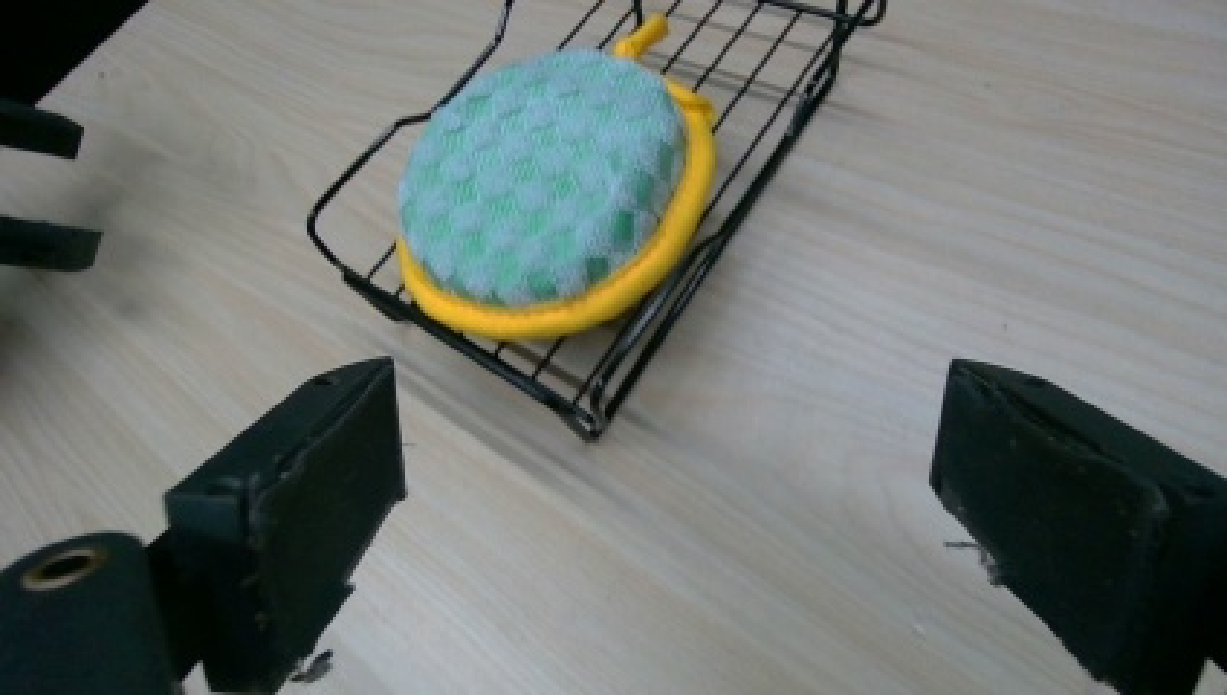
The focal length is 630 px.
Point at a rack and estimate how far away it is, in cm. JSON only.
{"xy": [750, 50], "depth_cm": 30.2}
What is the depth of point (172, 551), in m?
0.060
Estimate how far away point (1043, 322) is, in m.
0.215
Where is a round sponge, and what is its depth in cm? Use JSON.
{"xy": [557, 180], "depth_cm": 20.8}
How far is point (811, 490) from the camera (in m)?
0.210
